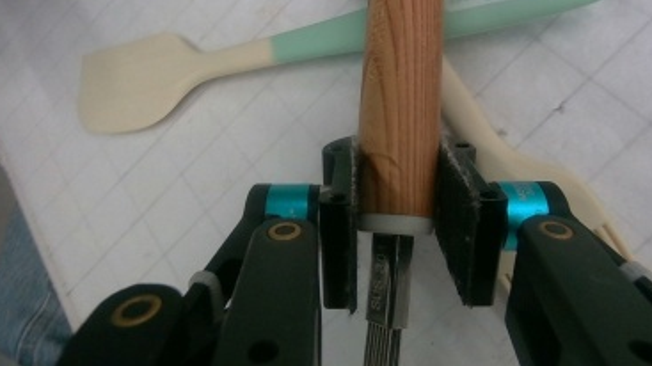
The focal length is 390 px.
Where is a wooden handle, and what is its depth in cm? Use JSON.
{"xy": [398, 128], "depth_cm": 7.9}
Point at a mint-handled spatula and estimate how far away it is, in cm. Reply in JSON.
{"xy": [143, 75], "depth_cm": 16.1}
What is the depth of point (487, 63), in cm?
12.0
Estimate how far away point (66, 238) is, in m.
0.161
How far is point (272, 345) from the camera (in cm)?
4.6
